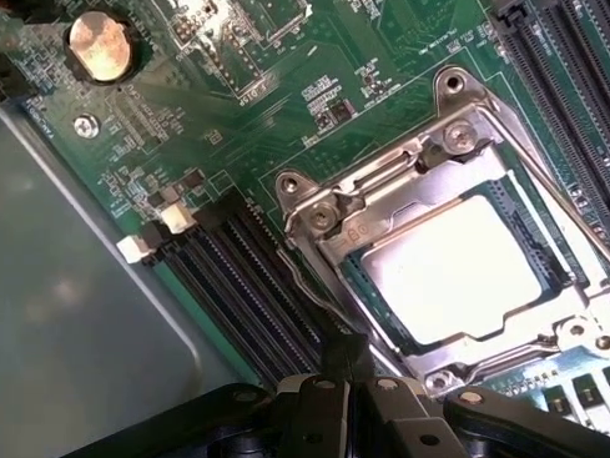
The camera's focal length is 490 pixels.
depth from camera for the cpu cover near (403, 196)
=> approx. 139 mm
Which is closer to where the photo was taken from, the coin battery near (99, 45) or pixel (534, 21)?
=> pixel (534, 21)
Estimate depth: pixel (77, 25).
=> approx. 139 mm
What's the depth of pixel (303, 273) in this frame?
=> approx. 164 mm
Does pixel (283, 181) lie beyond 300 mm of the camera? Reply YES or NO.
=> NO
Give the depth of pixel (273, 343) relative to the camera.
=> approx. 175 mm
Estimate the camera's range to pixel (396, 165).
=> approx. 136 mm
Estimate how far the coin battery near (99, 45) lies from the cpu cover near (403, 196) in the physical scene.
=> approx. 99 mm
